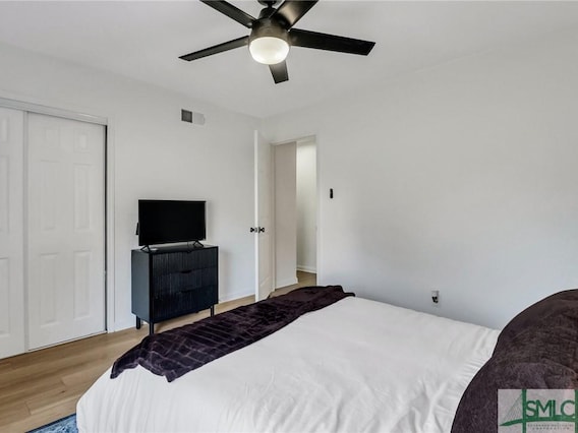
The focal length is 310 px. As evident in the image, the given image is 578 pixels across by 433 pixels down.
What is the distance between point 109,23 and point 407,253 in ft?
10.2

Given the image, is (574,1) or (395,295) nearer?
(574,1)

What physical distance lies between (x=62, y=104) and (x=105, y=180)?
0.73m

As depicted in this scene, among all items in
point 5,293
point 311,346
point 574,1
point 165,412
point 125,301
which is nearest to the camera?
point 165,412

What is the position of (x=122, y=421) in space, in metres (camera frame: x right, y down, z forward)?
(-0.63, 0.78, 1.16)

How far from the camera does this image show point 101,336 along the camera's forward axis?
2895 millimetres

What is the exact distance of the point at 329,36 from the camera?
1780 millimetres

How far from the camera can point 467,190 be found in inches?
109

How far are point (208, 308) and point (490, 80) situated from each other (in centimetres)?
343

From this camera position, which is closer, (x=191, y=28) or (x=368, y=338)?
(x=368, y=338)

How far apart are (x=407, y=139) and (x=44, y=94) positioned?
10.8 feet

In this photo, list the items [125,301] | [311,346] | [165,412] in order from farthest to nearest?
[125,301] > [311,346] > [165,412]

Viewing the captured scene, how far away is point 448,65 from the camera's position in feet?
9.34

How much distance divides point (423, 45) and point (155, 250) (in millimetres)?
2965

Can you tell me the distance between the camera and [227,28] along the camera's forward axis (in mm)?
2236

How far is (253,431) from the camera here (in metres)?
0.89

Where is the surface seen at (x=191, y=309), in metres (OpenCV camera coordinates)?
(-1.02, 0.97, 3.22)

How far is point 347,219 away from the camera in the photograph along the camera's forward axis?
11.6 ft

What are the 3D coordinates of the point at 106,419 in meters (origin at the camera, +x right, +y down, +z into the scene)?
(-0.73, 0.81, 1.22)

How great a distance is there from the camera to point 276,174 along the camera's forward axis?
15.2ft

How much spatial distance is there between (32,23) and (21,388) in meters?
2.52

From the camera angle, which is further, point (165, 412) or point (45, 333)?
point (45, 333)

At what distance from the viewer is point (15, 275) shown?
2.47m
